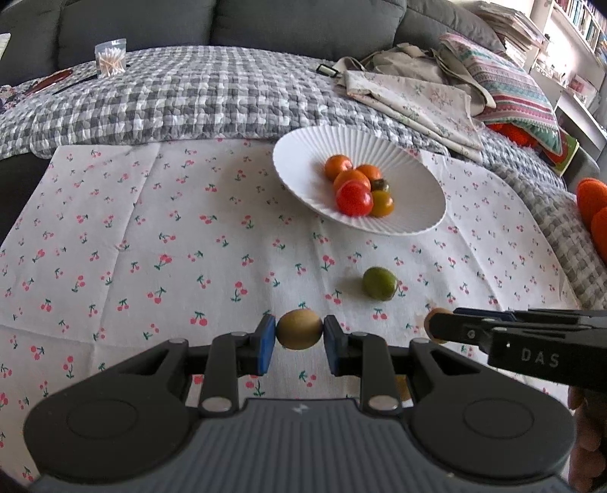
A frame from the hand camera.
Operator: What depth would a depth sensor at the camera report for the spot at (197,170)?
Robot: 12.6 in
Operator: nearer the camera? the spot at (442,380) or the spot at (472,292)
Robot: the spot at (442,380)
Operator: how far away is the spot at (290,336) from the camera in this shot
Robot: 5.4 in
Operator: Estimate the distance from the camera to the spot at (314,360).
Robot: 7.9 in
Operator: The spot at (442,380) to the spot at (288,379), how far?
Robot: 5.6 in
